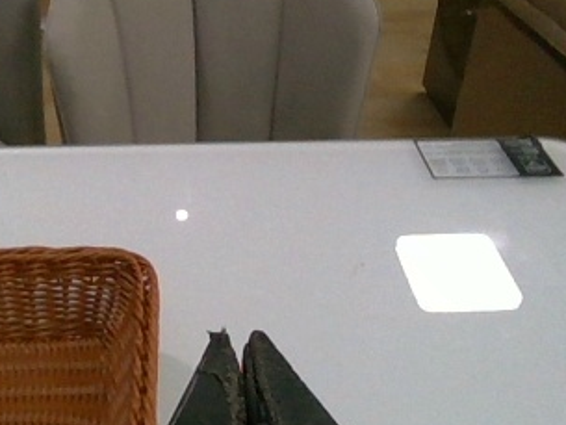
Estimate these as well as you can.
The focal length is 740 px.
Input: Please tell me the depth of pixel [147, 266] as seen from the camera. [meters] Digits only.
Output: 0.493
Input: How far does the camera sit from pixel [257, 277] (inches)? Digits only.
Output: 24.9
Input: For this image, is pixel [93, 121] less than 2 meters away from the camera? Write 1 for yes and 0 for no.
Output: 1
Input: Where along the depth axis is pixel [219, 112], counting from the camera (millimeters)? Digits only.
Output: 1105
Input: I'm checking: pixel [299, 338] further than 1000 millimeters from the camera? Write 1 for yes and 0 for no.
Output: 0
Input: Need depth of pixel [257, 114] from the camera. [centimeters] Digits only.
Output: 112.1
